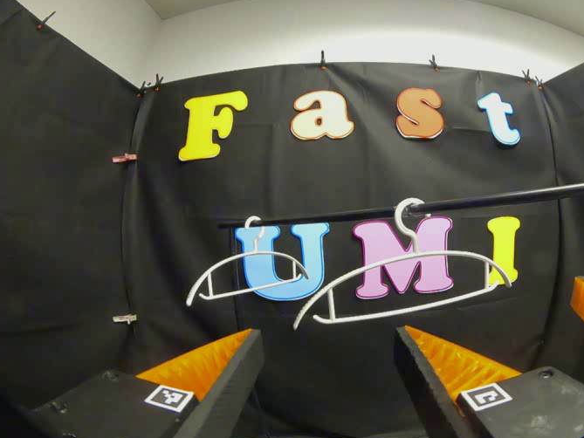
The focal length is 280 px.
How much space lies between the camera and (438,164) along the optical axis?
923 mm

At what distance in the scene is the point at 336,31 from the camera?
126.2 centimetres

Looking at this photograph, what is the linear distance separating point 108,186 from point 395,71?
4.281 ft

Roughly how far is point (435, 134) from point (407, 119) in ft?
0.43

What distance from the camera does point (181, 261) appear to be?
98.5 centimetres

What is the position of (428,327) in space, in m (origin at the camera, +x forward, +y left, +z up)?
(0.835, -0.467, -0.448)

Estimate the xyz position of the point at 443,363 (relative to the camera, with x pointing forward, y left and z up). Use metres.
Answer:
(0.100, -0.068, -0.079)

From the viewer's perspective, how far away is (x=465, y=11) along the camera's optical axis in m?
1.06

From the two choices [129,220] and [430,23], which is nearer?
[129,220]

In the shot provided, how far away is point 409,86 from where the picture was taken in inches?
38.17

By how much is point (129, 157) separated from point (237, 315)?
32.84 inches

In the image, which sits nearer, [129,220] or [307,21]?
[129,220]

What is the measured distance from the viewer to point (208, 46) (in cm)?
143.5

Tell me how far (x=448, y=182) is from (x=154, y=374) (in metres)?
1.06

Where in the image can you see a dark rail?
[511,196]

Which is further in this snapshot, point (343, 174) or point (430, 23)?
point (430, 23)

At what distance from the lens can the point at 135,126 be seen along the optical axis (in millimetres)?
1072

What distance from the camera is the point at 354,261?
90.2 centimetres
